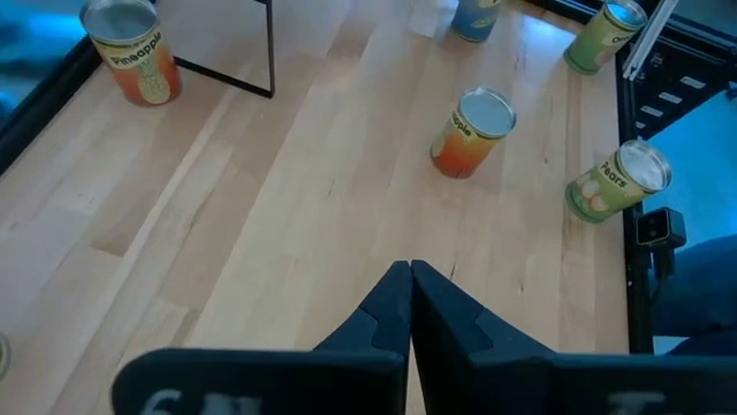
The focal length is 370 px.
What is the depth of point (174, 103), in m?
0.448
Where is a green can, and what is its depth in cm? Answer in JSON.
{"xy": [620, 19], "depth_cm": 54.8}
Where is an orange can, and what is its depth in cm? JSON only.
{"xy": [121, 24], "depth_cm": 36.3}
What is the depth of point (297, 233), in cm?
41.4
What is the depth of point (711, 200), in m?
1.772
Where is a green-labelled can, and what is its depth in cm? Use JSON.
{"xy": [633, 174], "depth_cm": 42.2}
